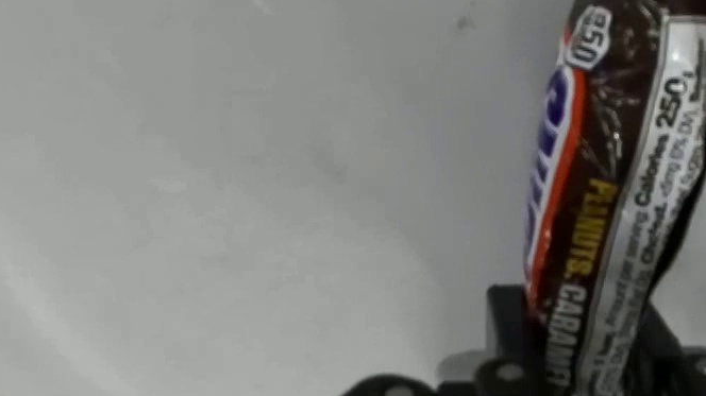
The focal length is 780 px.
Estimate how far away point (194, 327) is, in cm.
21.5
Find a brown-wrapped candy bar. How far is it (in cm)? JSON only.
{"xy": [671, 11], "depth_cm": 11.5}
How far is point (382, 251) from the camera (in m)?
0.203
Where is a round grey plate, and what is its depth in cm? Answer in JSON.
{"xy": [166, 90], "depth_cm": 19.3}
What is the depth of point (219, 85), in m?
0.191
